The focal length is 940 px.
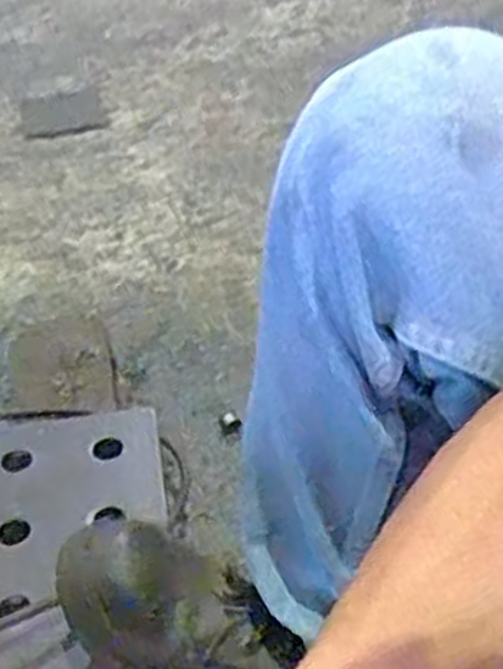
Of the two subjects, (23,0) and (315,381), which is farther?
(23,0)

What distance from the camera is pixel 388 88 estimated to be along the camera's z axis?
0.362 m

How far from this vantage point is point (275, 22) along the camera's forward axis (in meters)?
1.543

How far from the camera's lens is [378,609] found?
1.109 feet

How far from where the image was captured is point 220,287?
1.071 meters

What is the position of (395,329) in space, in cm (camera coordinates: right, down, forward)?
(5.8, -0.1, 38.5)

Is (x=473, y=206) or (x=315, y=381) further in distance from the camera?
(x=315, y=381)

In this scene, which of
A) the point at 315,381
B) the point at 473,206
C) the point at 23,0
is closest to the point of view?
the point at 473,206

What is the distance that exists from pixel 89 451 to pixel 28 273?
0.420 meters

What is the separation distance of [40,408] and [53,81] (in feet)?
2.493

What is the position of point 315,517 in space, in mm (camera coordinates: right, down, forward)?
(33, 95, 478)

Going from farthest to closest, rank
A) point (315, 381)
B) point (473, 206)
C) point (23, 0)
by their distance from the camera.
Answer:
point (23, 0) → point (315, 381) → point (473, 206)

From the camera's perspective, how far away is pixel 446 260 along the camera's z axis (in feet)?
1.196

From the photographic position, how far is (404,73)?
365mm

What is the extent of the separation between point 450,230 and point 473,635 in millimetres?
150

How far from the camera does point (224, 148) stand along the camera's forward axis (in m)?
1.301

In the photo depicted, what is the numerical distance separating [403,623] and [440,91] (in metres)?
0.194

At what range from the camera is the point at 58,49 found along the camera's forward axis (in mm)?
1575

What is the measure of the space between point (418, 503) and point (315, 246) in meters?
0.115

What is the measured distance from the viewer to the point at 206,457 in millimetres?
889

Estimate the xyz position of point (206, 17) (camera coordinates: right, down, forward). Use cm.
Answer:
(-7.2, -48.7, 158.0)

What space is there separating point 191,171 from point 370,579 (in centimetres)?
97.0
